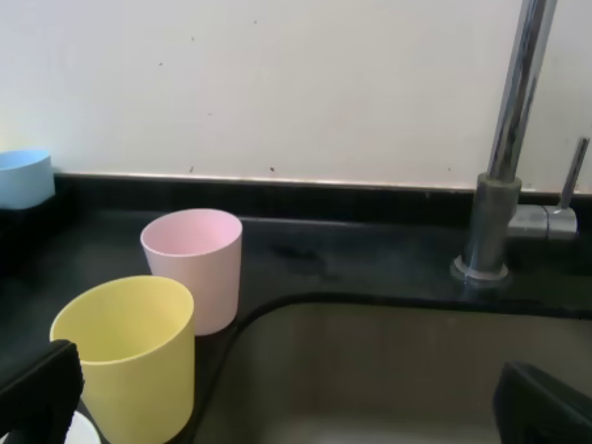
[request] Are my finger tips less than 30 centimetres off from the pink cup at pixel (193,266)?
[reply] Yes.
[request] Left or right: which way must the jaws travel to line up with the tall faucet at pixel (514,127)?
[reply] The side of the gripper that the tall faucet at pixel (514,127) is on is the right.
